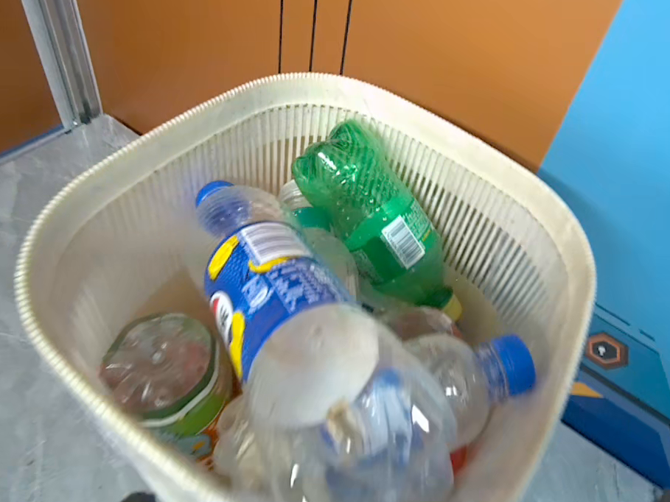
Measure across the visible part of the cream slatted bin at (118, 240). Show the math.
True size ≈ 25.5 cm
Opposite edges: (140, 473), (518, 165)
Size in the image = √((518 − 140)² + (473 − 165)²) = 488 px
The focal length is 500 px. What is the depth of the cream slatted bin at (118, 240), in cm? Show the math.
Depth = focal length × true size / size in the image = 500 × 25.5 / 488 = 26.1 cm
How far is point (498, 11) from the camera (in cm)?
36.8
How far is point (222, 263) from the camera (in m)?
0.231
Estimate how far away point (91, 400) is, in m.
0.178
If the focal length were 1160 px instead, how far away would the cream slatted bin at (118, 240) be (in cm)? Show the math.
Depth = focal length × true size / size in the image = 1160 × 25.5 / 488 = 60.6 cm
